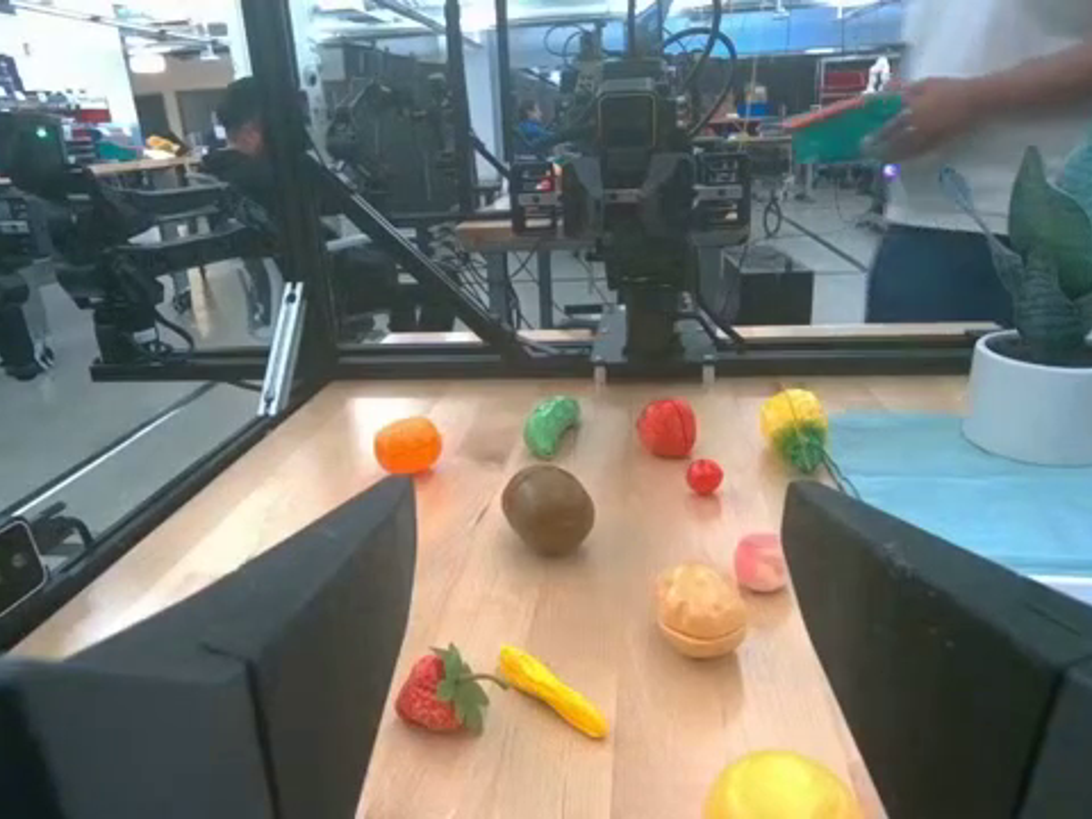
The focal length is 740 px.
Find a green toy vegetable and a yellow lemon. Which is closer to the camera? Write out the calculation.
Green toy vegetable: at (553, 417), depth ≈ 60.9 cm
Yellow lemon: at (772, 786), depth ≈ 24.1 cm
Depths: 24.1 < 60.9
Answer: yellow lemon
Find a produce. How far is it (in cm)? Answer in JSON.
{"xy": [533, 681], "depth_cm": 34.3}
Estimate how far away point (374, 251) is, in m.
0.846
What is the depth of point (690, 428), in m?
0.572
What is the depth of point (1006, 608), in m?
0.066
